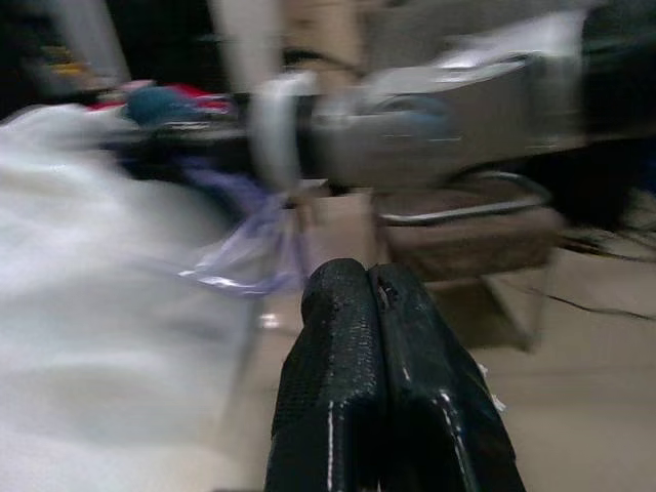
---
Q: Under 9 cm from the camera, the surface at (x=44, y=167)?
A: No
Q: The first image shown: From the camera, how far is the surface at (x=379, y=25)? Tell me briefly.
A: Its depth is about 87 cm.
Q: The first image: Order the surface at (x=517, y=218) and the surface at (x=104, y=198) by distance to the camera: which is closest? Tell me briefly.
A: the surface at (x=104, y=198)
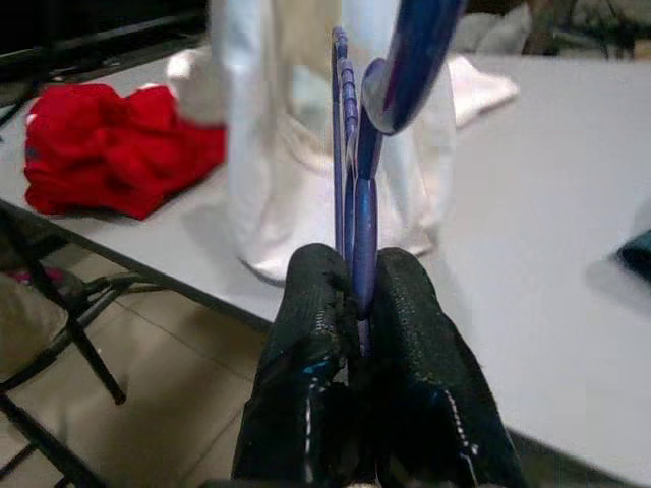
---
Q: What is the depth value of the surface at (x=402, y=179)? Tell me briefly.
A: I'd estimate 26 cm.
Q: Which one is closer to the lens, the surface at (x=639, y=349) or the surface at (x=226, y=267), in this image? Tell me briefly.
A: The surface at (x=639, y=349).
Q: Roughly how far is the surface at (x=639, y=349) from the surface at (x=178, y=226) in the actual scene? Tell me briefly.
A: Approximately 34 cm.
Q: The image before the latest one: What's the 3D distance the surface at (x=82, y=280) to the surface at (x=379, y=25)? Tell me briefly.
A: Straight line: 88 cm.
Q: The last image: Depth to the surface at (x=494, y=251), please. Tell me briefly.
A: I'd estimate 30 cm.
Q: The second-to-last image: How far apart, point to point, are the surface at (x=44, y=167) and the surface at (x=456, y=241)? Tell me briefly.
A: About 85 cm.
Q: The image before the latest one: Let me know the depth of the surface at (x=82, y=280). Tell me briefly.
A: 17 cm or so.
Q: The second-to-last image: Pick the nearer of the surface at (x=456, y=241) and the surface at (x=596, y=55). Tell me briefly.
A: It looks like the surface at (x=596, y=55) is nearer.
